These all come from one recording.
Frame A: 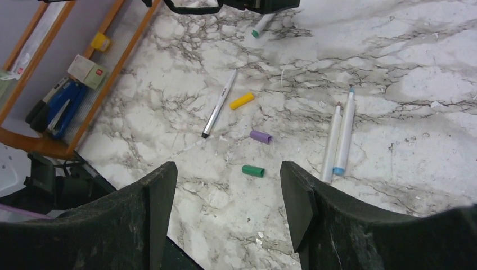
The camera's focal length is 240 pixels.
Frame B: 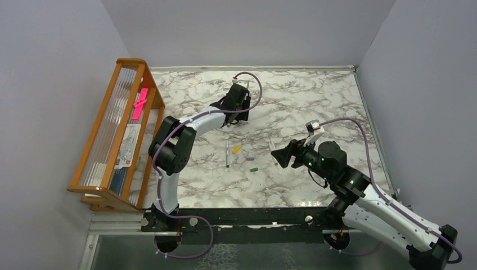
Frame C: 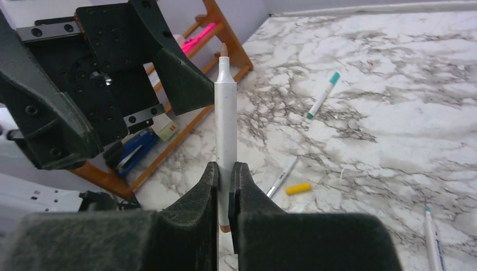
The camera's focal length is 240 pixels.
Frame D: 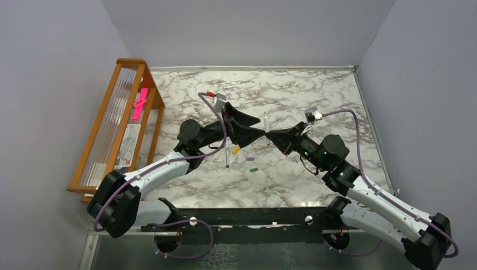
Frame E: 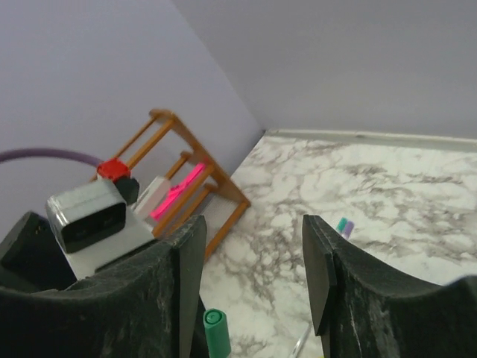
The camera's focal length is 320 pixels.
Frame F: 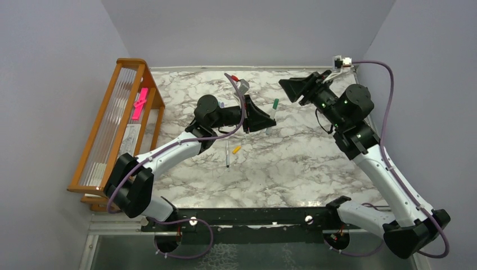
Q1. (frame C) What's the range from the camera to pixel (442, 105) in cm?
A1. 37.0 cm

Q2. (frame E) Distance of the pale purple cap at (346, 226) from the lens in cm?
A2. 60.2 cm

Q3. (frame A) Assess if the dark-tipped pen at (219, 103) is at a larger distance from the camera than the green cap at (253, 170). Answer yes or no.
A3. yes

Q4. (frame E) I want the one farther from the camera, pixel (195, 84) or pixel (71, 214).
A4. pixel (195, 84)

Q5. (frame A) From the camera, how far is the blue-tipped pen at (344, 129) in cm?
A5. 29.6 cm

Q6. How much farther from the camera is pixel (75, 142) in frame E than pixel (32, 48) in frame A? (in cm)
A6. 28.2 cm

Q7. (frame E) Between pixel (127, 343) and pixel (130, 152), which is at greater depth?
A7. pixel (130, 152)

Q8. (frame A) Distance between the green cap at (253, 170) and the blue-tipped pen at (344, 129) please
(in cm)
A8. 12.8 cm

